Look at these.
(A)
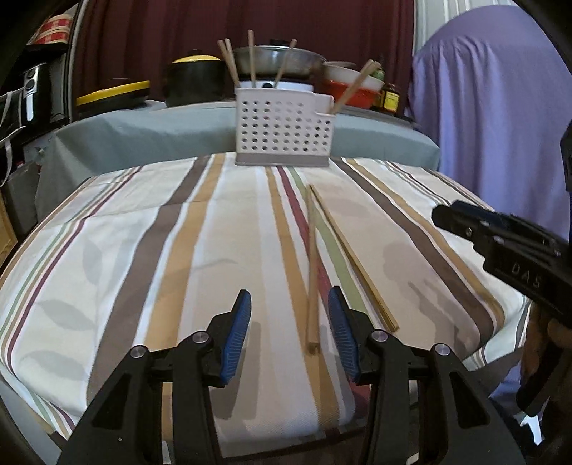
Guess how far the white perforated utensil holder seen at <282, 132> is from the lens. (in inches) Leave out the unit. 14.1
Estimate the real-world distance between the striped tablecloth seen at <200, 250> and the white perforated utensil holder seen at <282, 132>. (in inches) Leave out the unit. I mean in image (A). 10.8
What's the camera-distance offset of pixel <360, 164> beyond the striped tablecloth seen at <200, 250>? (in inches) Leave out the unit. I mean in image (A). 10.7
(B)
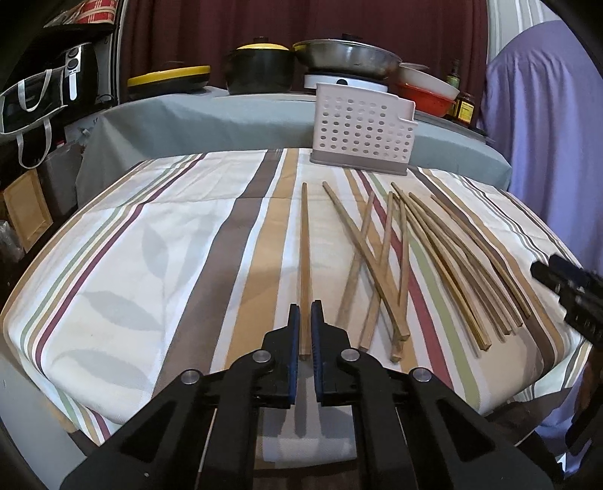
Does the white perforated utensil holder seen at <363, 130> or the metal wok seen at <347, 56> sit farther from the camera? metal wok
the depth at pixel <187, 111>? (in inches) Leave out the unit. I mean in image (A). 18.5
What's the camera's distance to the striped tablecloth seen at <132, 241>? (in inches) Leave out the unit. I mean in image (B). 7.4
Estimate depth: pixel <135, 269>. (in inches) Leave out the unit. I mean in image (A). 6.2
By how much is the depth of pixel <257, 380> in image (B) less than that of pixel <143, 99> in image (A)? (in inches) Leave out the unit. 18.2
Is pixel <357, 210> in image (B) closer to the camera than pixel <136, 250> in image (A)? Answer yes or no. No.
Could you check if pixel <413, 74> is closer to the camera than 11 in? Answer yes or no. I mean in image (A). No.
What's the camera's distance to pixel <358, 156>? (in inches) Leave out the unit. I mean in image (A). 22.5
